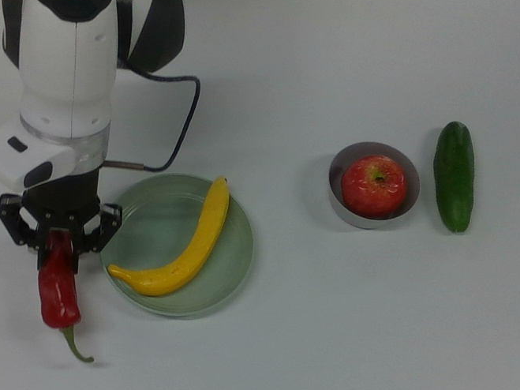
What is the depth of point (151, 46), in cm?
69.4
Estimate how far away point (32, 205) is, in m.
0.756
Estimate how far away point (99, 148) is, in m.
0.686
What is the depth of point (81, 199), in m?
0.725
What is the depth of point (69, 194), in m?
0.713
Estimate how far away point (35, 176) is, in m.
0.653
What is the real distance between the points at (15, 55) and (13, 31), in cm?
2.4
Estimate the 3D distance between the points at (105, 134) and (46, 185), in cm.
8.1
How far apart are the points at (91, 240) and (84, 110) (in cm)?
20.8
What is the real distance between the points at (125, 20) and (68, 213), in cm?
21.3
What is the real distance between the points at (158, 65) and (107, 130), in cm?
9.5
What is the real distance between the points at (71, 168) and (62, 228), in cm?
12.2
